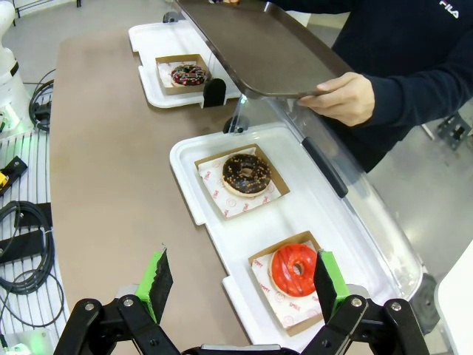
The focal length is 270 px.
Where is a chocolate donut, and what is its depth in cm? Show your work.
Pixel: (247, 173)
Opposite edges: (223, 175), (270, 175)
Size in the image = 270 - 223 = 47 px
True size: about 9.0 cm
Depth = focal length * true size / size in the image = 270 * 9.0 / 47 = 51.7 cm
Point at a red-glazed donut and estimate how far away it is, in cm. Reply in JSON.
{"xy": [293, 257], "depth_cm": 42.3}
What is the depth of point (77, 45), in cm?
69.8
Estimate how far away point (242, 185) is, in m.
0.490
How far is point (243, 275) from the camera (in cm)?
42.3
